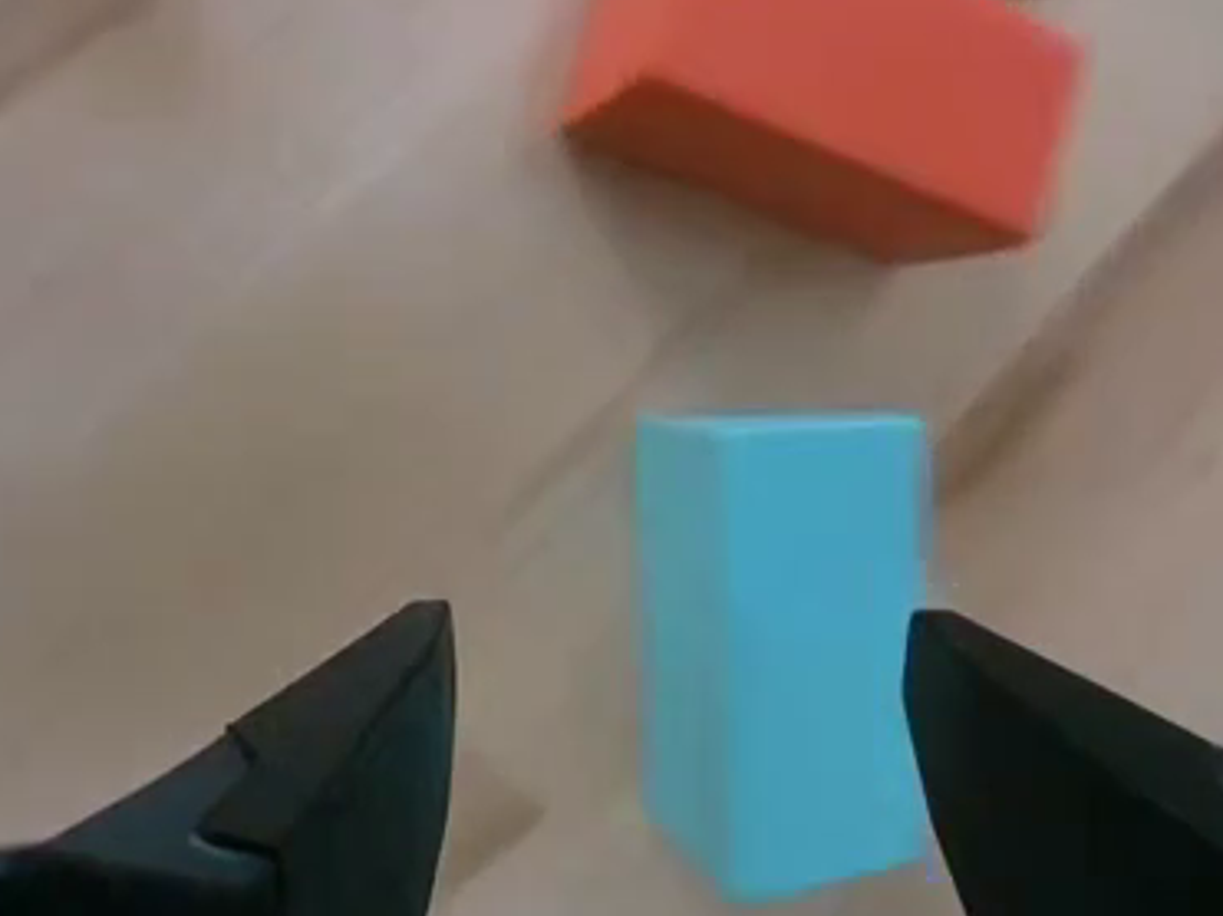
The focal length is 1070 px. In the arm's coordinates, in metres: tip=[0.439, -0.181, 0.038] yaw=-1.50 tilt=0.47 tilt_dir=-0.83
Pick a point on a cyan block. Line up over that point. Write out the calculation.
Cyan block: pixel (786, 640)
Spot straight below the gripper: (560, 589)
Offset right in the image ≈ 0.020 m
Offset up in the image ≈ -0.003 m
Image right, in the arm's axes = (cos(yaw), sin(yaw)) = (cos(-1.50), sin(-1.50)) = (0.071, -0.997)
Image up, in the arm's axes = (-sin(yaw), cos(yaw)) = (0.997, 0.071)
Move = offset right * image right + offset up * image up = 0.020 * (0.071, -0.997) + (-0.003) * (0.997, 0.071) = (-0.002, -0.020) m
Goal = tip + move = (0.439, -0.181) + (-0.002, -0.020) = (0.437, -0.201) m
Distance to move = sqrt((-0.002)^2 + (-0.020)^2) = 0.02010 m
Lined up to begin with (within 0.02 m)? 0.02010 >= 0.02, so no
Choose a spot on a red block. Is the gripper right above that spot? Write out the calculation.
Red block: pixel (822, 60)
Spot straight below the gripper: (560, 589)
Offset right in the image ≈ 0.024 m
Offset up in the image ≈ 0.068 m
Image right, in the arm's axes = (cos(yaw), sin(yaw)) = (cos(-1.50), sin(-1.50)) = (0.071, -0.997)
Image up, in the arm's axes = (-sin(yaw), cos(yaw)) = (0.997, 0.071)
Move = offset right * image right + offset up * image up = 0.024 * (0.071, -0.997) + 0.068 * (0.997, 0.071) = (0.070, -0.019) m
Goal = tip + move = (0.439, -0.181) + (0.070, -0.019) = (0.509, -0.200) m
Distance to move = sqrt(0.070^2 + (-0.019)^2) = 0.073 m
Lined up (within 0.02 m)? 0.073 >= 0.02, so no
